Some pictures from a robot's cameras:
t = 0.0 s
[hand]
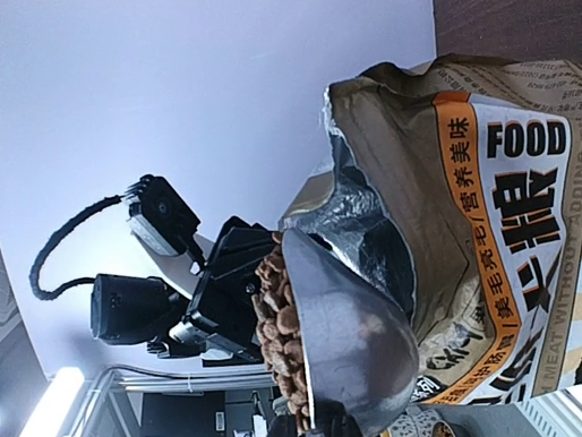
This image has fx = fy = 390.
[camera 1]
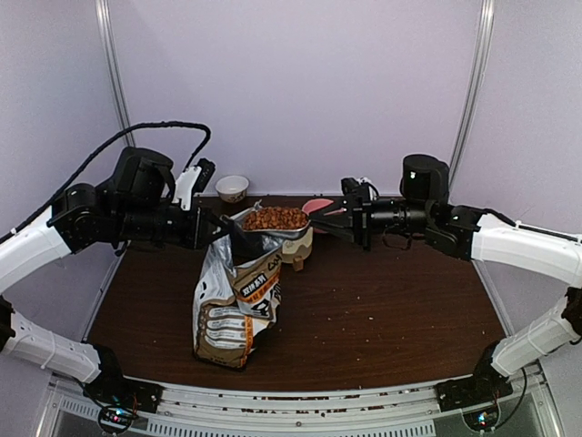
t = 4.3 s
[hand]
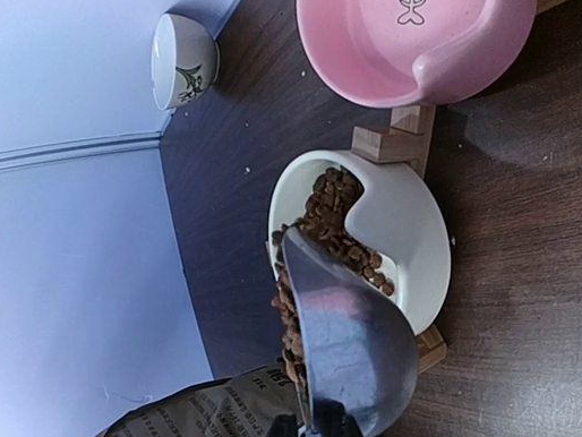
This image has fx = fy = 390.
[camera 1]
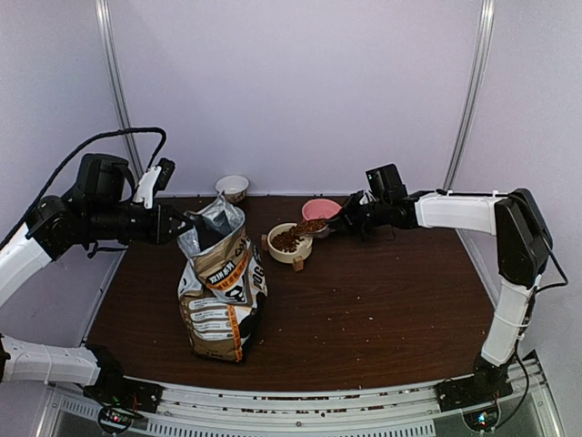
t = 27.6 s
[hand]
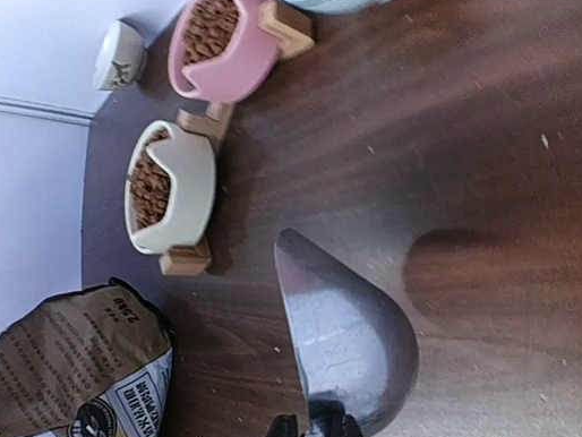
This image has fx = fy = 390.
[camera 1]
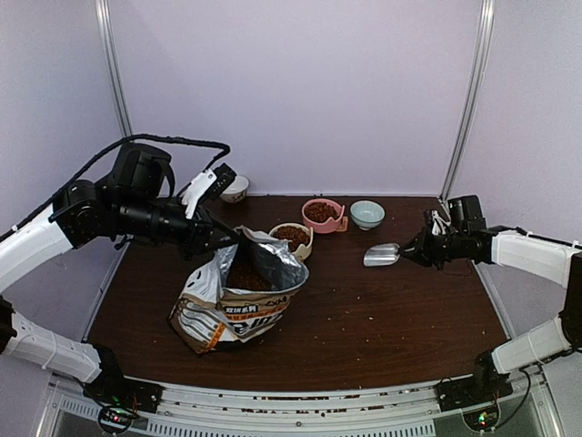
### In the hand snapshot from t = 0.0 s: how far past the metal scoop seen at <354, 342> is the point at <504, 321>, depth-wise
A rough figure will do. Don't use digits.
seven centimetres

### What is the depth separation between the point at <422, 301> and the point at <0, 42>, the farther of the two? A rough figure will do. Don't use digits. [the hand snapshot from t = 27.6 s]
thirty-one centimetres

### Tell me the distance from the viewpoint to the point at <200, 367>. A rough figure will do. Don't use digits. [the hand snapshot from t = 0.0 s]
eighty centimetres

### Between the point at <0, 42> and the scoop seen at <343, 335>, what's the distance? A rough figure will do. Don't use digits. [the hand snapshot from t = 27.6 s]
seventy-six centimetres

